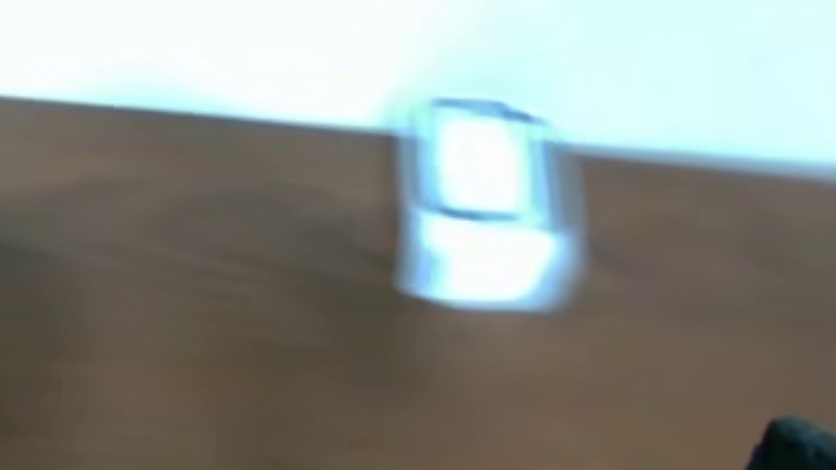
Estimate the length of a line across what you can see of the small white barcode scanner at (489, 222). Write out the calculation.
True span: about 13.8 cm
Opposite edges: (488, 307), (492, 102)
Apparent span = sqrt((492 - 488)^2 + (307 - 102)^2) = 205 px
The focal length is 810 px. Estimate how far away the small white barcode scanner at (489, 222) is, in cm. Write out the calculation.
Depth = focal length * true span / apparent span = 810 * 13.8 / 205 = 54.5 cm
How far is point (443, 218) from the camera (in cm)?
50.5
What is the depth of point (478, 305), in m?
0.55
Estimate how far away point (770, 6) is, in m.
0.56
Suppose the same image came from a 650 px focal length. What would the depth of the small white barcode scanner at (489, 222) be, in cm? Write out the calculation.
Depth = focal length * true span / apparent span = 650 * 13.8 / 205 = 43.8 cm
